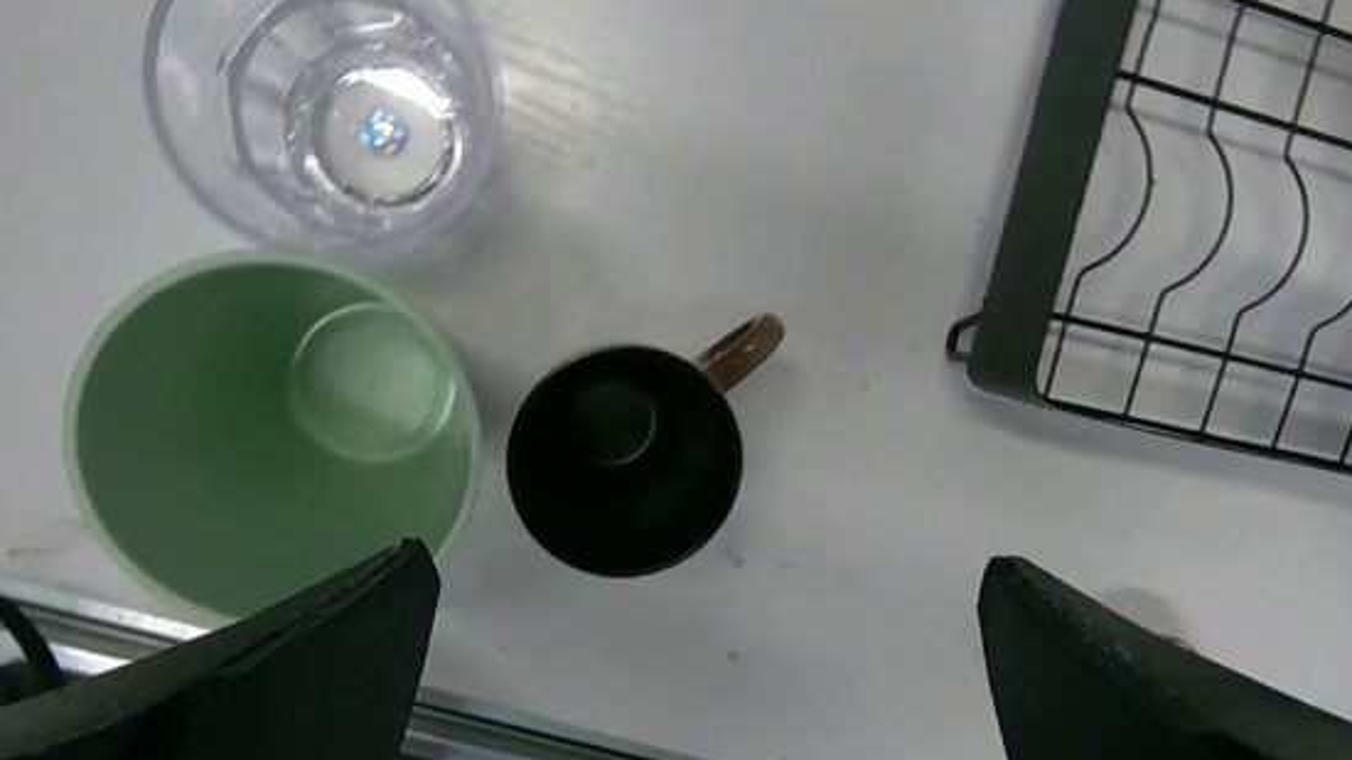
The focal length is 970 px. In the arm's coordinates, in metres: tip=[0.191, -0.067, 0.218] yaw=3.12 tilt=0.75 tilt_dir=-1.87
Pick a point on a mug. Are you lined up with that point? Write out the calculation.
Mug: pixel (625, 448)
Spot straight below the gripper: (591, 410)
Gap right in the image ≈ 0.012 m
Gap up in the image ≈ -0.014 m
Image right, in the arm's axes = (cos(yaw), sin(yaw)) = (cos(3.12), sin(3.12)) = (-1.000, 0.022)
Image up, in the arm's axes = (-sin(yaw), cos(yaw)) = (-0.022, -1.000)
Move = gap right · image right + gap up · image up = 0.012 · (-1.000, 0.022) + (-0.014) · (-0.022, -1.000) = (-0.012, 0.014) m
New position = tip + move = (0.191, -0.067) + (-0.012, 0.014) = (0.179, -0.053) m
Distance to move = √((-0.012)² + 0.014²) = 0.018 m
Lined up (within 0.02 m)? 0.018 < 0.02, so yes
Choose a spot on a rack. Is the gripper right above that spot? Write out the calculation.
Rack: pixel (1269, 242)
Spot straight below the gripper: (591, 410)
Gap right in the image ≈ 0.277 m
Gap up in the image ≈ 0.067 m
Image right, in the arm's axes = (cos(yaw), sin(yaw)) = (cos(3.12), sin(3.12)) = (-1.000, 0.022)
Image up, in the arm's axes = (-sin(yaw), cos(yaw)) = (-0.022, -1.000)
Move = gap right · image right + gap up · image up = 0.277 · (-1.000, 0.022) + 0.067 · (-0.022, -1.000) = (-0.278, -0.061) m
New position = tip + move = (0.191, -0.067) + (-0.278, -0.061) = (-0.087, -0.128) m
Distance to move = √((-0.278)² + (-0.061)²) = 0.285 m
Lined up (within 0.02 m)? 0.285 ≥ 0.02, so no
